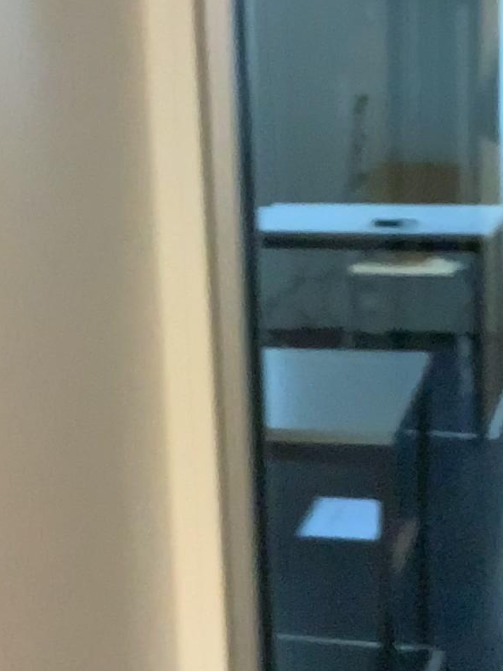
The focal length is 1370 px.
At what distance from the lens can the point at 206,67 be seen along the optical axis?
1.60 m

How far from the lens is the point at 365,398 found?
3046 mm

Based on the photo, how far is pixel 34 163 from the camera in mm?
1312

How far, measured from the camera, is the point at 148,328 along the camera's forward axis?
5.38ft

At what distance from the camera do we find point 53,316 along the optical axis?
1.37 metres

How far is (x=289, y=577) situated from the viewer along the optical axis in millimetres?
3696

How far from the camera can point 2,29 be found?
1233mm

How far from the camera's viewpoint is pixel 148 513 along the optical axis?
1679 millimetres
